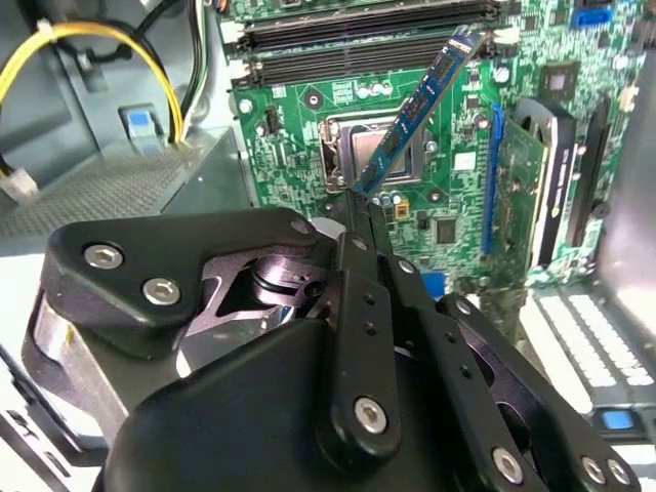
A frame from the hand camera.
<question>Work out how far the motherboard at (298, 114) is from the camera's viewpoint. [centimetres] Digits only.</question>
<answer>26.0</answer>
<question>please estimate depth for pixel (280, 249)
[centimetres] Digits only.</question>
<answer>11.3</answer>
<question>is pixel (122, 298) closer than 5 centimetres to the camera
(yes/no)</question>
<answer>no</answer>
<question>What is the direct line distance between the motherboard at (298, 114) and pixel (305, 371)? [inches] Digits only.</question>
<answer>8.4</answer>
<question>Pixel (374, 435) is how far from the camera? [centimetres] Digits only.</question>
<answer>6.2</answer>
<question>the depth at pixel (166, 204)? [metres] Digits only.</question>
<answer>0.178</answer>
